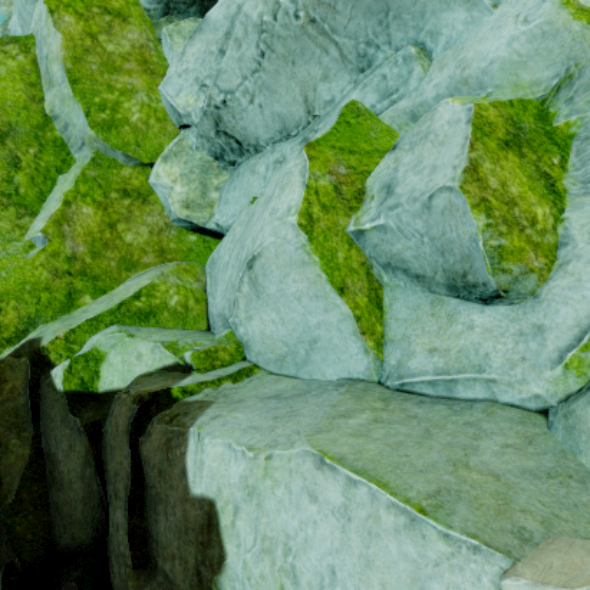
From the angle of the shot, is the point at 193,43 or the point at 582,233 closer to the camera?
the point at 582,233

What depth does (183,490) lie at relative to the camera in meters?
3.29

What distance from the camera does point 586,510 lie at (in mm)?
2008

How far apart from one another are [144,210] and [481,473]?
18.8 ft

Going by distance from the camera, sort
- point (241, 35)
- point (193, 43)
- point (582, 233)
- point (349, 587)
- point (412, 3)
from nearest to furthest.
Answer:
1. point (349, 587)
2. point (582, 233)
3. point (412, 3)
4. point (241, 35)
5. point (193, 43)

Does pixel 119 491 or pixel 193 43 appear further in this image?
pixel 193 43

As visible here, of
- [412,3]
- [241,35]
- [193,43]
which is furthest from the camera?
[193,43]

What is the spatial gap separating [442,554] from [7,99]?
25.0 ft

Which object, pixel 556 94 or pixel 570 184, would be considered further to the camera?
pixel 556 94

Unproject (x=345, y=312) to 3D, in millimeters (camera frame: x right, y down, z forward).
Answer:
(407, 122, 3633)

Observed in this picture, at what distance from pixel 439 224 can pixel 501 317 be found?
78 cm

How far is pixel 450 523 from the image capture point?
77.3 inches

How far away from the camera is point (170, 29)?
728 cm

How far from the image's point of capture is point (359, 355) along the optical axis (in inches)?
147

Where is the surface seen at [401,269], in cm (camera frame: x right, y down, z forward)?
(88, -22, 370)

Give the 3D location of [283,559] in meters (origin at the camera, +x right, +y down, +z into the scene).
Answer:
(-0.05, 1.43, 2.68)

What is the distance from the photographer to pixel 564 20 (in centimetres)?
324

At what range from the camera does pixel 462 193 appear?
2909 mm

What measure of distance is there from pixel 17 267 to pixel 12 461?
7.40ft

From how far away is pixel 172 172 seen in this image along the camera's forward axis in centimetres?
663

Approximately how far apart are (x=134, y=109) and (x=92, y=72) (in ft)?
2.51

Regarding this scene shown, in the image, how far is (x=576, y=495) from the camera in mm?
2100

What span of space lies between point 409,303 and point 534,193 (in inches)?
49.7
